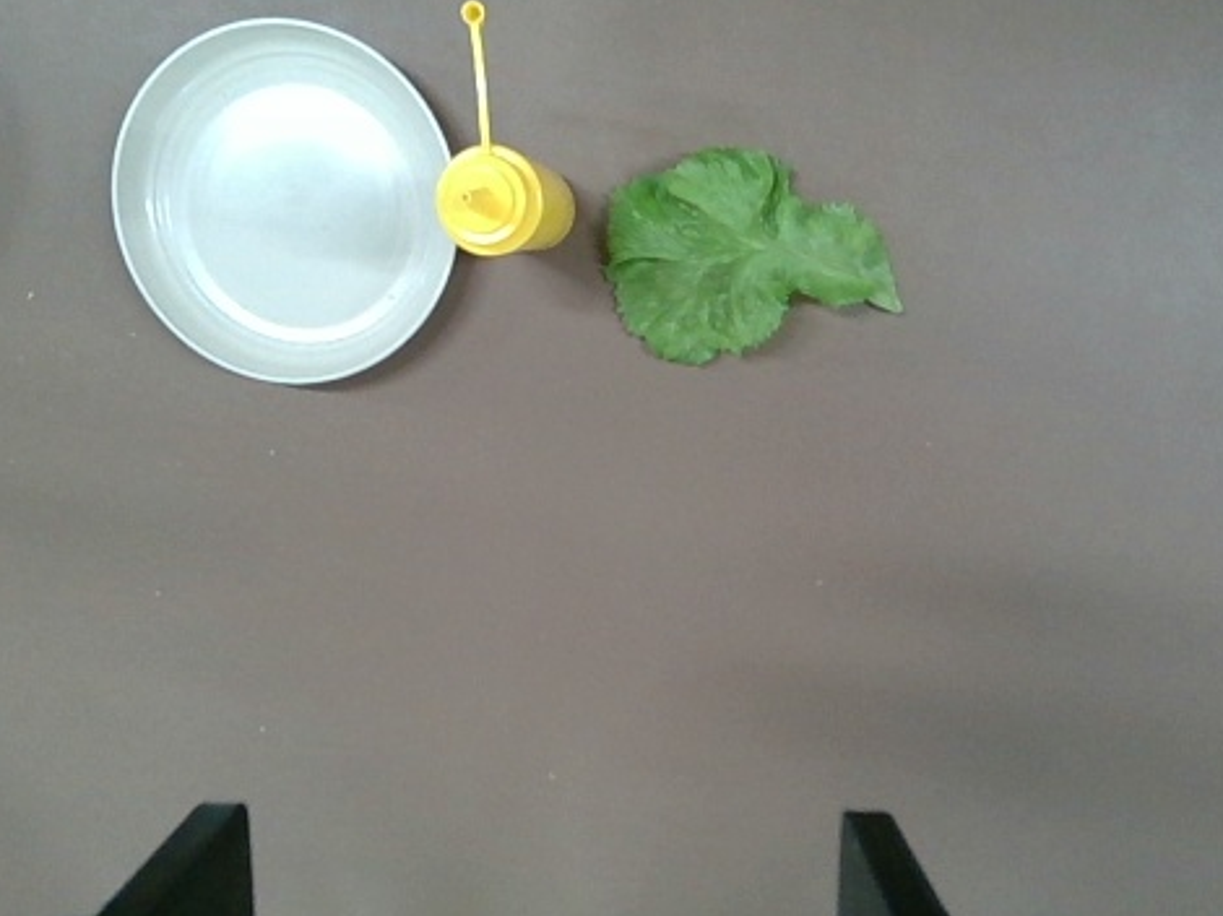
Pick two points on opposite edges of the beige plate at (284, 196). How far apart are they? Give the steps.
Actual size ≈ 20.0 cm
Edges: (271, 18), (291, 384)
Size in pixels = √((291 - 271)² + (384 - 18)²) = 367 px
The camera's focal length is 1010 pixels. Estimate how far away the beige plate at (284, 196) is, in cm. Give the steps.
Distance = focal length · actual size / size in pixels = 1010 · 20.0 / 367 = 55.0 cm
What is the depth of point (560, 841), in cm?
66.2
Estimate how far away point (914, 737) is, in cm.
63.2
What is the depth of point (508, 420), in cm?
60.5
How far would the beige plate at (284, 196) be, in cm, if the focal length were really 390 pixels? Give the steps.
Distance = focal length · actual size / size in pixels = 390 · 20.0 / 367 = 21.3 cm
